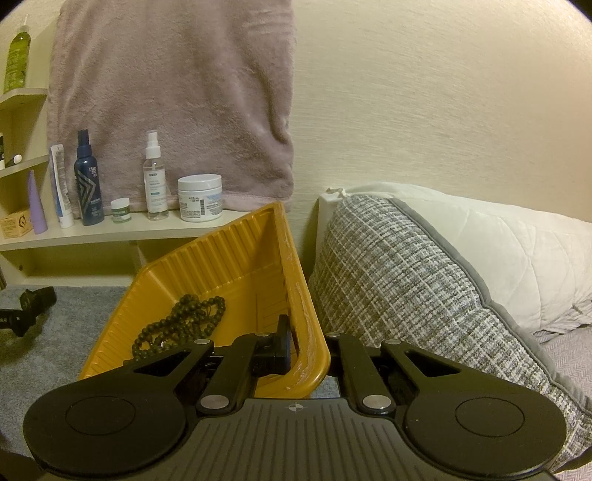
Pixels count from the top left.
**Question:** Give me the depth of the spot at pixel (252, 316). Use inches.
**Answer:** 9.6in

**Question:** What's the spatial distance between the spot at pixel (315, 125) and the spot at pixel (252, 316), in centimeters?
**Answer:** 33.5cm

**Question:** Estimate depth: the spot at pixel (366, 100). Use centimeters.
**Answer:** 41.7cm

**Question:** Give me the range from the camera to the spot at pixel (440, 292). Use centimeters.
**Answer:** 20.2cm

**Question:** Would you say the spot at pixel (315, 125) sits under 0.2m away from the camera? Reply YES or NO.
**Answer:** NO

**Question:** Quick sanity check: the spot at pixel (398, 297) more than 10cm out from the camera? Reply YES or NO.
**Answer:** YES

